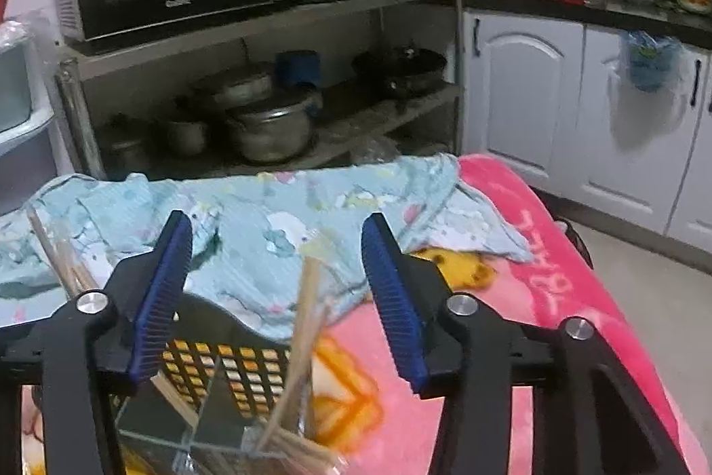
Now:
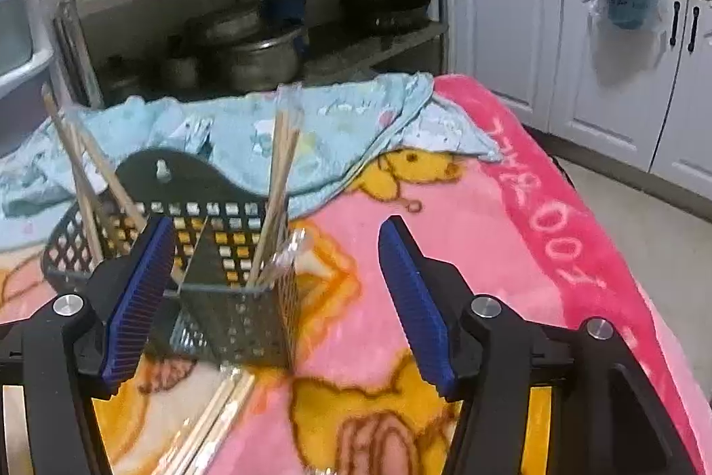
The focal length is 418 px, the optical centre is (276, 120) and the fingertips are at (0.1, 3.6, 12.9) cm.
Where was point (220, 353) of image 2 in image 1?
out of view
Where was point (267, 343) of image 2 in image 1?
out of view
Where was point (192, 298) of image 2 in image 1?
[201, 451]
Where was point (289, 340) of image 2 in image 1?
out of view
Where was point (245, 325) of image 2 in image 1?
[258, 472]
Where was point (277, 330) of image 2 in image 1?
out of view
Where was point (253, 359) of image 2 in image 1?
out of view
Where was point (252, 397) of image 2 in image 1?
out of view
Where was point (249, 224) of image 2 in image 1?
[266, 366]
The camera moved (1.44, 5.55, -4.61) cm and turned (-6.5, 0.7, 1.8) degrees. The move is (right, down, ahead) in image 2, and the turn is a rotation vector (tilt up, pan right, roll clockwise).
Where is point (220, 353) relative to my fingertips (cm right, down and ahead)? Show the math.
Match in image 1: out of view, so can't triangulate
Depth by eye: about 28.1 cm
Right of the camera: about -4.3 cm
Down from the camera: about 17.8 cm
From the fingertips = (right, down, depth) - fingertips = (-4.3, 17.8, 28.1) - (0.1, 3.6, 12.9) = (-4.4, 14.2, 15.2) cm
Would closing now pinch that exact spot? no
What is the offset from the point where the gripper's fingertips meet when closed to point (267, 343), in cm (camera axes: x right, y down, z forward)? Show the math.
Match in image 1: out of view, so can't triangulate
Depth by eye: about 26.2 cm
Right of the camera: about -0.6 cm
Down from the camera: about 15.5 cm
From the fingertips = (right, down, depth) - fingertips = (-0.6, 15.5, 26.2) - (0.1, 3.6, 12.9) = (-0.7, 11.9, 13.3) cm
Would closing now pinch that exact spot? no
